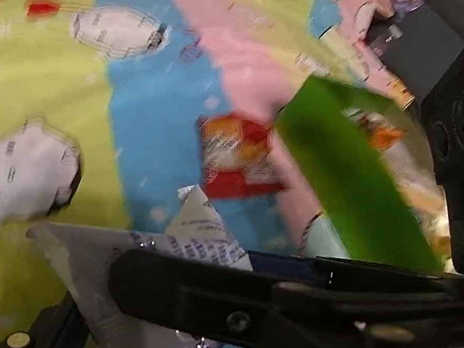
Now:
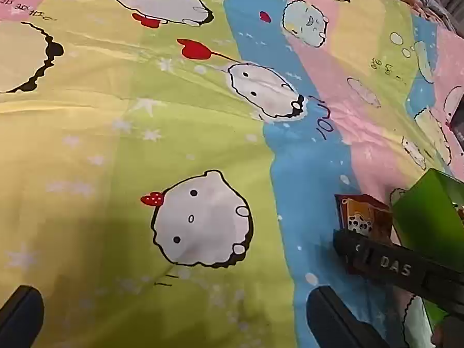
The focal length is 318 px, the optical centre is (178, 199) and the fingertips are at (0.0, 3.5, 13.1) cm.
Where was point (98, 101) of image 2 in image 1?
out of view
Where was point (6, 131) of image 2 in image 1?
out of view
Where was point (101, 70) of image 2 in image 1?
out of view
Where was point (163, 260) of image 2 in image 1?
out of view
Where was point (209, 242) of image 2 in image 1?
[30, 193]
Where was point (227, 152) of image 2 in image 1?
[60, 98]
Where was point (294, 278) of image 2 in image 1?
[134, 215]
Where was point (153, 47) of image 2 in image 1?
out of view
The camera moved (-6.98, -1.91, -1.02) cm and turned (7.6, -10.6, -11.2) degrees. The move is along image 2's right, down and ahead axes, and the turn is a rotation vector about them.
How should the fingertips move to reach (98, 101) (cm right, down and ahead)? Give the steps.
Same point in image 1: out of view, so can't triangulate
Depth by eye ≈ 22.2 cm
Right of the camera ≈ -6.0 cm
Down from the camera ≈ -7.2 cm
From the fingertips = (right, down, depth) − fingertips = (-6.0, -7.2, 22.2) − (0.0, 3.5, 13.1) = (-6.0, -10.7, 9.1) cm
Between the fingers? no
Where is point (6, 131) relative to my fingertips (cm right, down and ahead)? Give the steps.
Same point in image 1: out of view, so can't triangulate
Depth by eye ≈ 17.7 cm
Right of the camera ≈ -10.9 cm
Down from the camera ≈ -4.3 cm
From the fingertips = (right, down, depth) − fingertips = (-10.9, -4.3, 17.7) − (0.0, 3.5, 13.1) = (-10.9, -7.8, 4.6) cm
Between the fingers? no
